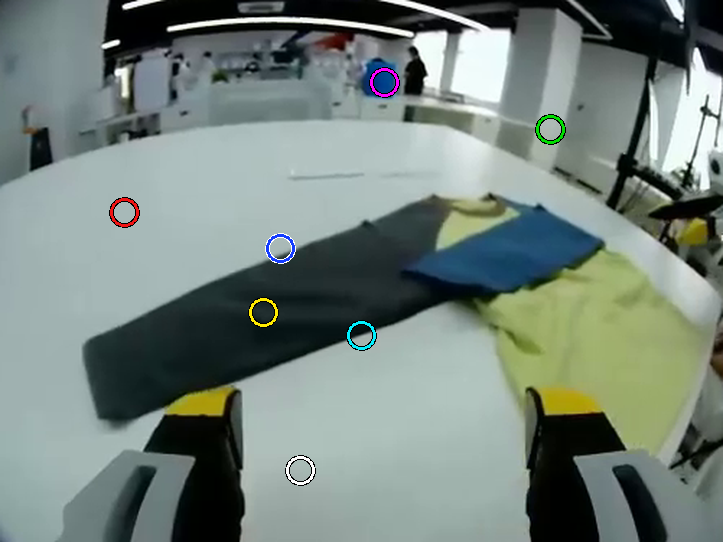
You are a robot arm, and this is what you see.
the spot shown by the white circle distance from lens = 0.14 m
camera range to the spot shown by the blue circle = 0.31 m
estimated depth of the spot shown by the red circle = 0.35 m
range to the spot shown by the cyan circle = 0.22 m
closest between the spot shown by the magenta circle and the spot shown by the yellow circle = The spot shown by the yellow circle
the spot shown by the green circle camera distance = 3.32 m
